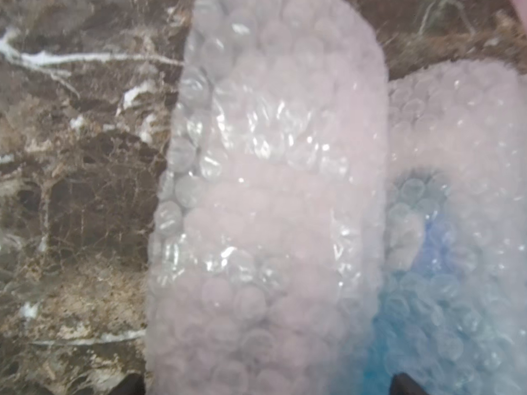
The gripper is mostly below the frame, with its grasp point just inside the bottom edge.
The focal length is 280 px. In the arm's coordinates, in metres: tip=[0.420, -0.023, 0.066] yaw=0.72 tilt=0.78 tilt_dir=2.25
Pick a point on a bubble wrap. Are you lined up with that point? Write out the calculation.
Bubble wrap: pixel (270, 207)
Spot straight below the gripper: (263, 367)
Gap right in the picture ≈ -0.002 m
Gap up in the picture ≈ 0.045 m
Picture right, in the arm's axes = (cos(yaw), sin(yaw)) = (cos(0.72), sin(0.72)) = (0.752, 0.659)
Picture up, in the arm's axes = (-sin(yaw), cos(yaw)) = (-0.659, 0.752)
Move = gap right · picture right + gap up · picture up = -0.002 · (0.752, 0.659) + 0.045 · (-0.659, 0.752) = (-0.031, 0.033) m
Target = tip + move = (0.420, -0.023) + (-0.031, 0.033) = (0.389, 0.010) m
Distance to move = √((-0.031)² + 0.033²) = 0.045 m
Lined up (within 0.02 m)? 0.045 ≥ 0.02, so no
